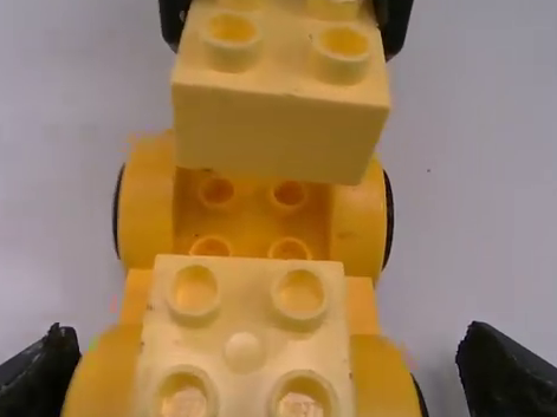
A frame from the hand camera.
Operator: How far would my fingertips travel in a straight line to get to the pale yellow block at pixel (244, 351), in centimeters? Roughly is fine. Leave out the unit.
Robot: 3
